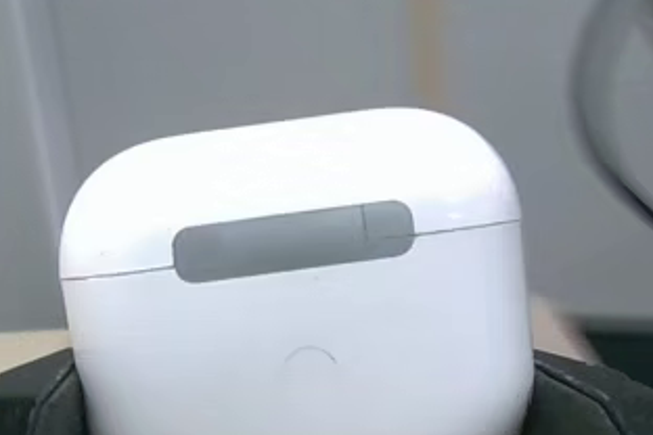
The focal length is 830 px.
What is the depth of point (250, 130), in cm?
9.1
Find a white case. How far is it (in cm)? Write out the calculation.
Location: (323, 352)
Edges: (72, 342), (523, 289)
Size in pixels = √((523 - 72)² + (342 - 289)²) = 454 px
Physical size ≈ 4.9 cm
Depth = focal length × physical size / size in pixels = 830 × 4.9 / 454 = 9.0 cm
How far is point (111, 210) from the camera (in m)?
0.086
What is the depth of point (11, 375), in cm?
9.4
